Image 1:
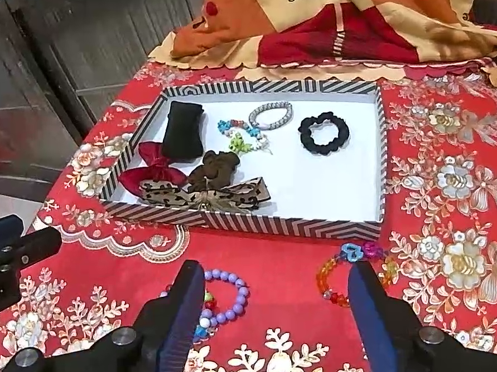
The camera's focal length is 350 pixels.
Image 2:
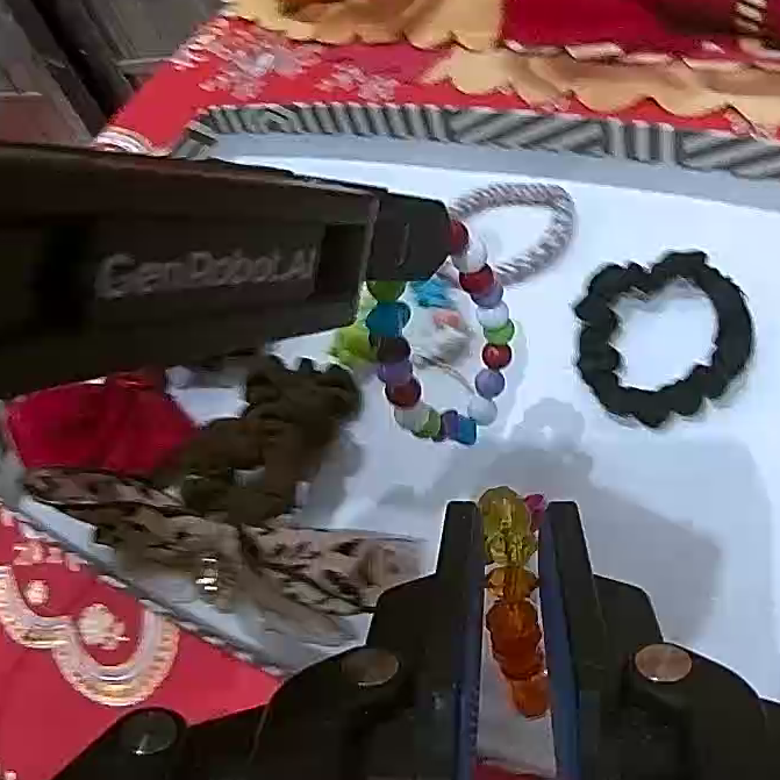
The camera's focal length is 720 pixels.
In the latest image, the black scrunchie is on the right.
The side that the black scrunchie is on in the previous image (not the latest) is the right.
